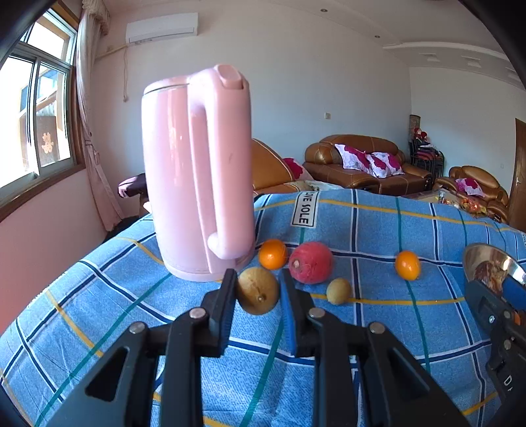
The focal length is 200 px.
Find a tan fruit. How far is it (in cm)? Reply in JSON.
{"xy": [258, 290], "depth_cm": 10.3}
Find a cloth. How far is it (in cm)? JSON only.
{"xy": [392, 312], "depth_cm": 16.8}
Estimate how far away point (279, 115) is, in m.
2.207
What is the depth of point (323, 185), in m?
1.500
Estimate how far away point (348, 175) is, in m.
1.886
